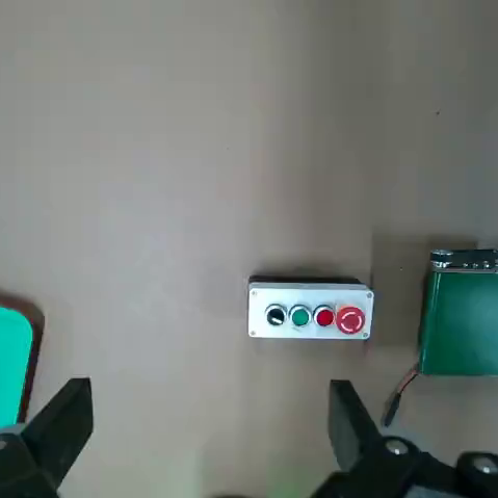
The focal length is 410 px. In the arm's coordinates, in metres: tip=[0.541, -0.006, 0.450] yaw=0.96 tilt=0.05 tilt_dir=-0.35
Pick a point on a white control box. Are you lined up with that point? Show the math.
White control box: pixel (306, 311)
Spot straight below the gripper: (230, 236)
Gap right in the picture ~ 0.103 m
Gap up in the picture ~ -0.093 m
Picture right, in the arm's axes = (cos(yaw), sin(yaw)) = (cos(0.96), sin(0.96)) = (0.574, 0.819)
Picture up, in the arm's axes = (-sin(yaw), cos(yaw)) = (-0.819, 0.574)
Move = gap right * picture right + gap up * picture up = 0.103 * (0.574, 0.819) + (-0.093) * (-0.819, 0.574) = (0.135, 0.031) m
New position = tip + move = (0.541, -0.006) + (0.135, 0.031) = (0.676, 0.025) m
Length of the move = sqrt(0.135**2 + 0.031**2) = 0.139 m
Lined up (within 0.02 m)? 0.139 >= 0.02, so no
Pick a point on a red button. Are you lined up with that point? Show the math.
Red button: pixel (349, 316)
Spot straight below the gripper: (230, 236)
Gap right in the picture ~ 0.159 m
Gap up in the picture ~ -0.098 m
Picture right, in the arm's axes = (cos(yaw), sin(yaw)) = (cos(0.96), sin(0.96)) = (0.574, 0.819)
Picture up, in the arm's axes = (-sin(yaw), cos(yaw)) = (-0.819, 0.574)
Move = gap right * picture right + gap up * picture up = 0.159 * (0.574, 0.819) + (-0.098) * (-0.819, 0.574) = (0.172, 0.074) m
New position = tip + move = (0.541, -0.006) + (0.172, 0.074) = (0.713, 0.068) m
Length of the move = sqrt(0.172**2 + 0.074**2) = 0.187 m
Lined up (within 0.02 m)? 0.187 >= 0.02, so no
